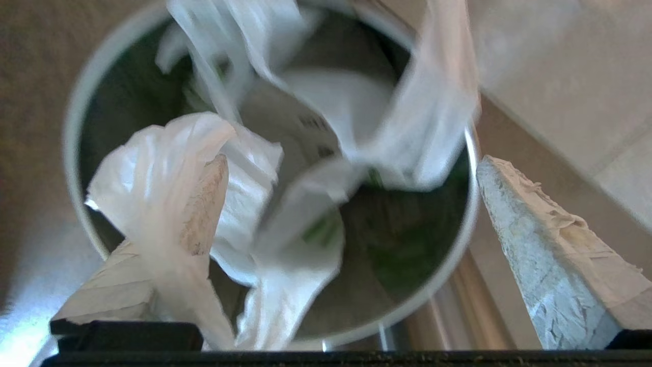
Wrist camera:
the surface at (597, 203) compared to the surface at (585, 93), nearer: the surface at (585, 93)
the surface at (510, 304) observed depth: 65 cm
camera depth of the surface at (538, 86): 45 cm
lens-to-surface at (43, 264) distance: 56 cm
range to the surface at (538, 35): 42 cm
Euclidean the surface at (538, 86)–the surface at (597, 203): 26 cm
